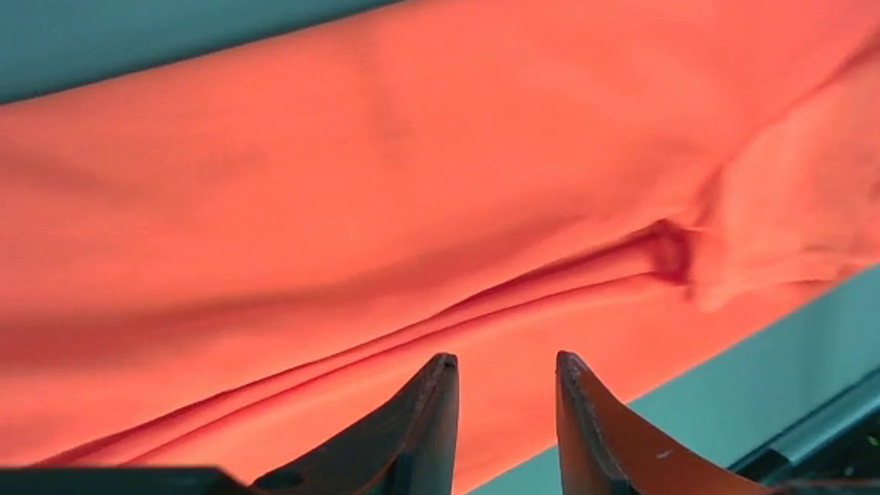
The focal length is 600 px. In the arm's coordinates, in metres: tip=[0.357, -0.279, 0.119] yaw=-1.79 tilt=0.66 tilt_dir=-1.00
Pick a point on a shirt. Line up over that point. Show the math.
Shirt: pixel (386, 196)
Spot straight below the gripper: (387, 251)
Offset right in the image ≈ 0.002 m
Offset up in the image ≈ 0.021 m
Image right, in the arm's axes = (cos(yaw), sin(yaw)) = (cos(-1.79), sin(-1.79)) = (-0.217, -0.976)
Image up, in the arm's axes = (-sin(yaw), cos(yaw)) = (0.976, -0.217)
Move = offset right × image right + offset up × image up = 0.002 × (-0.217, -0.976) + 0.021 × (0.976, -0.217) = (0.020, -0.007) m
Goal = tip + move = (0.357, -0.279) + (0.020, -0.007) = (0.377, -0.286) m
Distance to move = √(0.020² + (-0.007)²) = 0.021 m
Lined up before the move (within 0.02 m)? 0.021 ≥ 0.02, so no
